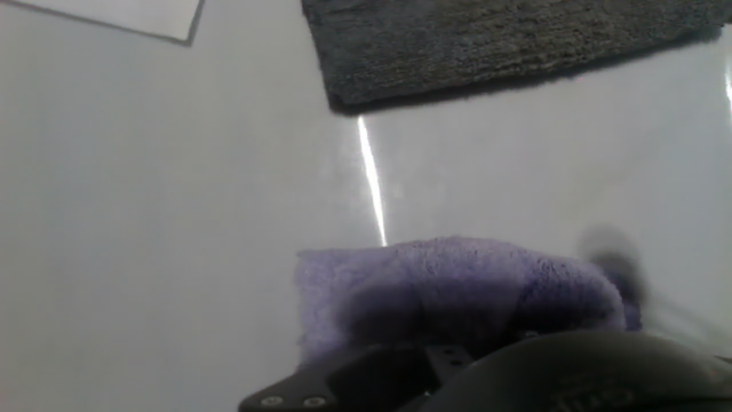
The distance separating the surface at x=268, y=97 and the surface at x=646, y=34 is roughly 16.9 centimeters.
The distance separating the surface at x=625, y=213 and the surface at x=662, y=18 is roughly 8.6 centimeters.
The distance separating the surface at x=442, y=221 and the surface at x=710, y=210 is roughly 12.7 centimeters.
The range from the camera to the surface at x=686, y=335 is 24.1 centimeters.
